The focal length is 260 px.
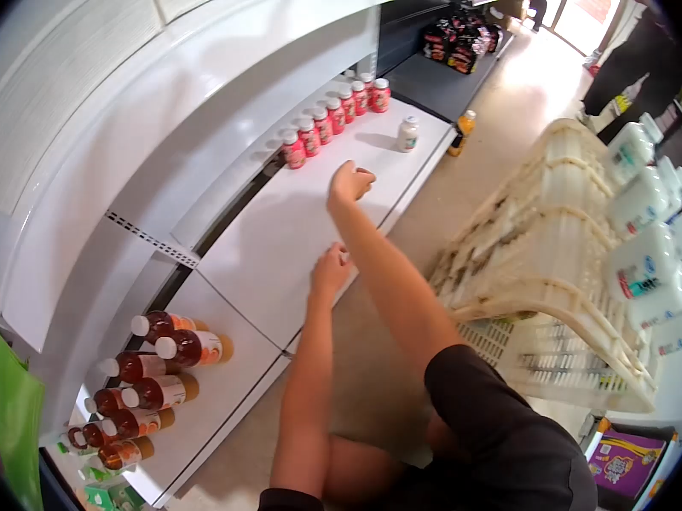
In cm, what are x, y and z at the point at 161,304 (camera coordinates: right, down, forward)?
(-51.5, 14.3, 61.7)

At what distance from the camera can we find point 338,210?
418 millimetres

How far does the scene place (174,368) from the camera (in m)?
0.520

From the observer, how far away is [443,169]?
885mm

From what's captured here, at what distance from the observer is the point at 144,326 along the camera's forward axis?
379 millimetres

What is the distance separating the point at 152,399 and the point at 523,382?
917mm

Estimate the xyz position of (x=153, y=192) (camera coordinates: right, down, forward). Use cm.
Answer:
(-35.1, -11.9, 39.0)

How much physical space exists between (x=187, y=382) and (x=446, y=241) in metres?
0.846

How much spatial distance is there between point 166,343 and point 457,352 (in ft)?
1.463

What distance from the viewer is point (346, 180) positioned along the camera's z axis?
0.450 meters

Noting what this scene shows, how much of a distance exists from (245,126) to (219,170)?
4.39 inches

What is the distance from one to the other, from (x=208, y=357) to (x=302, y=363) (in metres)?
0.233

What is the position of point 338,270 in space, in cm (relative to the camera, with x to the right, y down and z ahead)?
(-0.5, 3.2, 54.7)

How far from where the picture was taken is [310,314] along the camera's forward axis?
471 mm

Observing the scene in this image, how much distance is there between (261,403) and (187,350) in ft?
0.866

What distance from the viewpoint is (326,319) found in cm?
46.6

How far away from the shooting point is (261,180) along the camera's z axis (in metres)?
0.855

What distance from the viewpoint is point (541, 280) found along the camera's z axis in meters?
0.187
